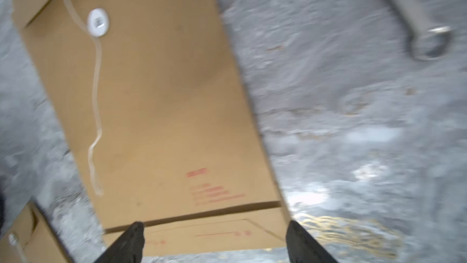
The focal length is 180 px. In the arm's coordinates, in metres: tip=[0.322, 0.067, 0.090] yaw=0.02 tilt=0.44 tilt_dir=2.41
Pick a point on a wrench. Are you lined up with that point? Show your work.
Wrench: at (425, 32)
Spot straight below the gripper: (245, 174)
Error right in the image ~ 0.112 m
Error up in the image ~ 0.105 m
Image right, in the arm's axes = (cos(yaw), sin(yaw)) = (cos(0.02), sin(0.02)) = (1.000, 0.020)
Image up, in the arm's axes = (-sin(yaw), cos(yaw)) = (-0.020, 1.000)
Move = error right * image right + error up * image up = 0.112 * (1.000, 0.020) + 0.105 * (-0.020, 1.000) = (0.110, 0.107) m
Target = tip + move = (0.322, 0.067) + (0.110, 0.107) = (0.432, 0.174) m
Distance to move = sqrt(0.110**2 + 0.107**2) = 0.153 m
Lined up (within 0.02 m)? 0.153 >= 0.02, so no
